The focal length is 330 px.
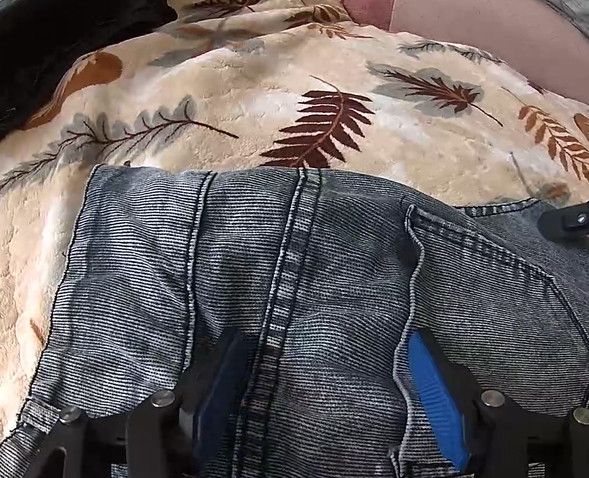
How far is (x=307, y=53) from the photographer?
1.069 ft

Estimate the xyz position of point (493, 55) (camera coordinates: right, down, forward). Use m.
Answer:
(0.329, -0.319, 0.428)

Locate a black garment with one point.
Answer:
(29, 39)

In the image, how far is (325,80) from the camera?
28.6 centimetres

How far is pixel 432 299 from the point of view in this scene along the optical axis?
12.0cm

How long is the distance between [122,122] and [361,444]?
0.256 m

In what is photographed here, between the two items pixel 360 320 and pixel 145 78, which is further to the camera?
pixel 145 78

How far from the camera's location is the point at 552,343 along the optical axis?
0.386 feet

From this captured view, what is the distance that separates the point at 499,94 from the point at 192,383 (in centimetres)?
43.1

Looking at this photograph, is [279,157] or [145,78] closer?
[279,157]

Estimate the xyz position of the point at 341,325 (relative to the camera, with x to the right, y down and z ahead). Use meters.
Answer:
(0.015, 0.029, 0.106)

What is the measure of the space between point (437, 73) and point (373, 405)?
380mm

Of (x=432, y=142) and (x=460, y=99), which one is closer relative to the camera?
(x=432, y=142)

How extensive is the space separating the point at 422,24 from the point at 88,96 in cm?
50.9

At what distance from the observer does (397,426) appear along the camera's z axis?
8.6cm

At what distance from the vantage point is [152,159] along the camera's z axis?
0.194m

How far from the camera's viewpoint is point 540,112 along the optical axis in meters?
0.313

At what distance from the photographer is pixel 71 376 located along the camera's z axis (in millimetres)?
94
